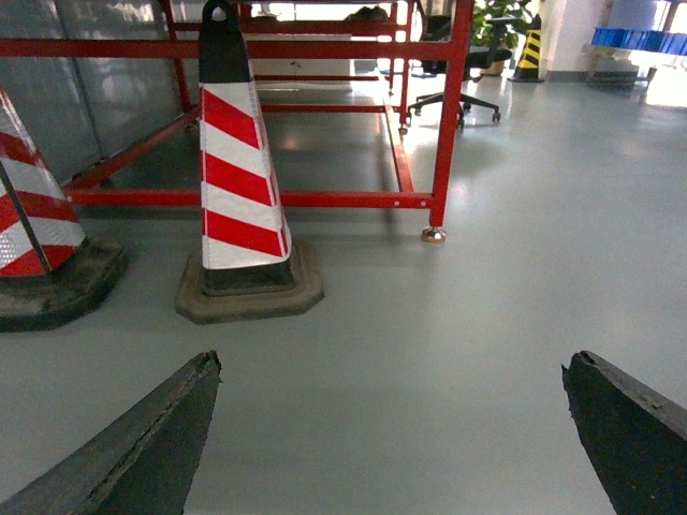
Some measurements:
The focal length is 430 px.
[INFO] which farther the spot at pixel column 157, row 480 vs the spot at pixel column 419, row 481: spot at pixel column 419, row 481
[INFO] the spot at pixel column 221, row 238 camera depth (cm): 101.2
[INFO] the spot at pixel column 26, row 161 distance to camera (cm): 97.4
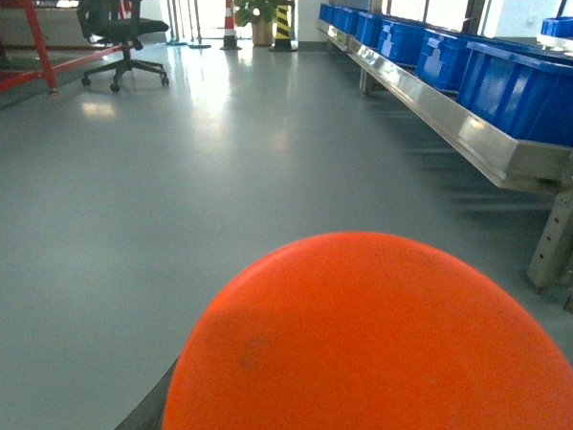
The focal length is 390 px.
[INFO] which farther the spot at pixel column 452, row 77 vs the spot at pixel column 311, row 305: spot at pixel column 452, row 77
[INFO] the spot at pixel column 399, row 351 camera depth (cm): 7.5
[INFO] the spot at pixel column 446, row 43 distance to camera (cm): 123.3
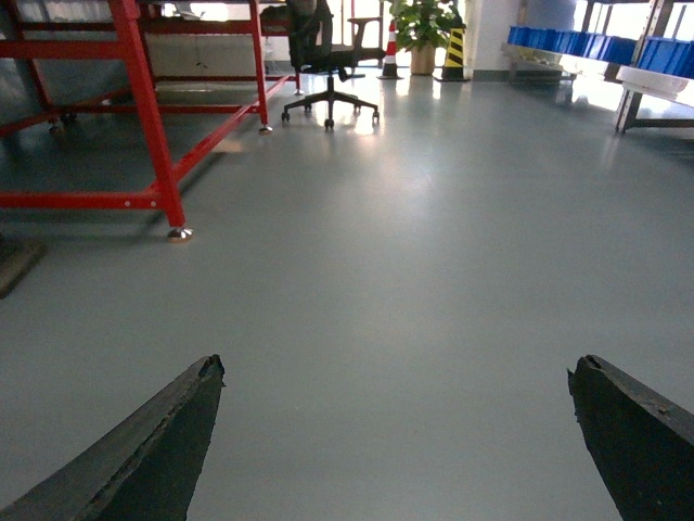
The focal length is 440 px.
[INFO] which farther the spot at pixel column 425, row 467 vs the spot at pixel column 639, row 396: spot at pixel column 425, row 467
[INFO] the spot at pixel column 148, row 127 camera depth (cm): 123.2
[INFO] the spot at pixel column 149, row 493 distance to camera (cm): 7.3
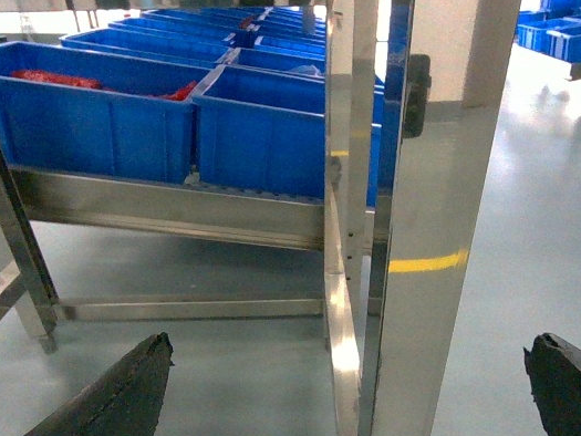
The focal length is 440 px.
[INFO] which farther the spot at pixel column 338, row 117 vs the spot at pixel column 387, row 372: spot at pixel column 338, row 117
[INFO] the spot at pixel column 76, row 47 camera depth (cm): 125.6
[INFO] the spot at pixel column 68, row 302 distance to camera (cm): 93.4
